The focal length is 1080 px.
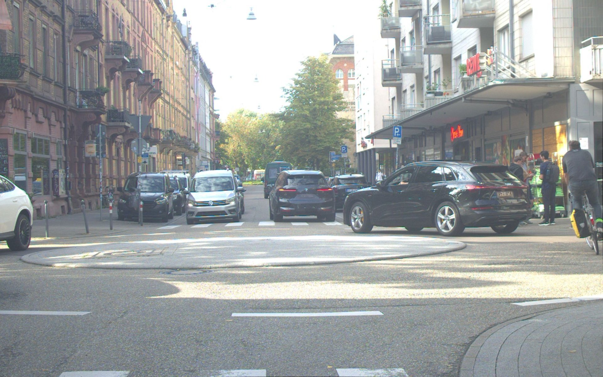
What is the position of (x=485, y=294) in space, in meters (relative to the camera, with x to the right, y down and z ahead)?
(2.17, 1.27, 12.56)

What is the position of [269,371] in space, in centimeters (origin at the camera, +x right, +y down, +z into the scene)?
(-22, 138, 799)

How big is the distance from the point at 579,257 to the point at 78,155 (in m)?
31.8

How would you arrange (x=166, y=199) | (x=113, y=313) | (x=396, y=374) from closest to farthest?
(x=396, y=374), (x=113, y=313), (x=166, y=199)

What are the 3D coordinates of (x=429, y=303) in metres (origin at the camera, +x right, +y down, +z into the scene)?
(1.42, 1.29, 11.75)

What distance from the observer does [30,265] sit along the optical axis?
17.5m

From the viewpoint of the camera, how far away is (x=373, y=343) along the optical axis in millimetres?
9137

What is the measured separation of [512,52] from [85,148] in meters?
20.8

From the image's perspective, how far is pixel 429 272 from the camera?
14.8 m

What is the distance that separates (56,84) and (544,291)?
31.8m

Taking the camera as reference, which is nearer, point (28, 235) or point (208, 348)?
point (208, 348)

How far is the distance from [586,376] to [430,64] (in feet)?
151

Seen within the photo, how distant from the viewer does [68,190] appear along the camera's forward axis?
1675 inches

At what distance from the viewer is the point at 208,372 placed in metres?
7.98

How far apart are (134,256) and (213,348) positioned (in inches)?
357

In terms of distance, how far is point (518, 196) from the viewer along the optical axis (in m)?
22.2

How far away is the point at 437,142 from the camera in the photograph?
53.7 metres

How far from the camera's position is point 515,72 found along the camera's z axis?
30.7 meters

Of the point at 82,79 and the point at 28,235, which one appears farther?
the point at 82,79

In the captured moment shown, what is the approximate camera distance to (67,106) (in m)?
43.7

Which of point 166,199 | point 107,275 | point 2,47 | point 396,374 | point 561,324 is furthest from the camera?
point 166,199

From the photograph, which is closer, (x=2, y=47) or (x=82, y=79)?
(x=2, y=47)

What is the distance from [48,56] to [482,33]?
1607cm
